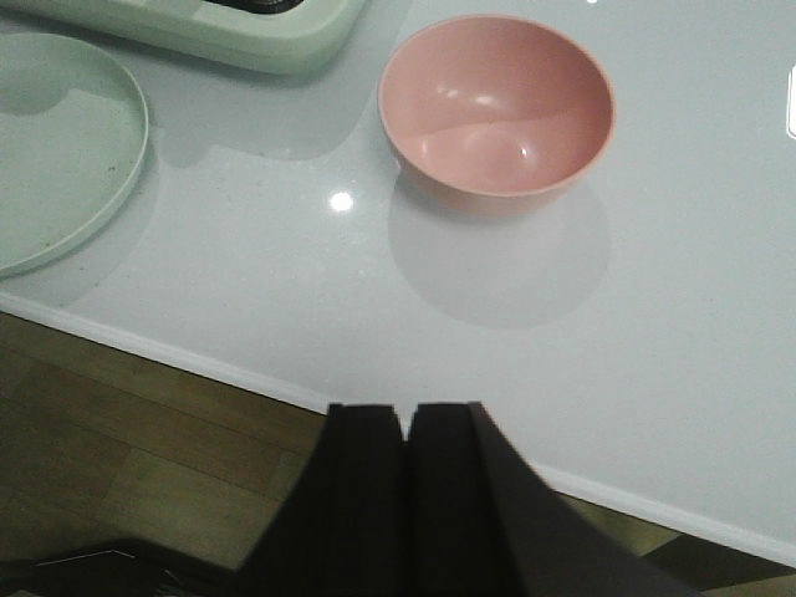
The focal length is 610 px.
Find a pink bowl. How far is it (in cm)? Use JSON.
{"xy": [495, 103], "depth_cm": 39.2}
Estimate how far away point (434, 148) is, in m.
0.386
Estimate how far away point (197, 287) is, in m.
0.356
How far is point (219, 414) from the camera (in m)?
1.134
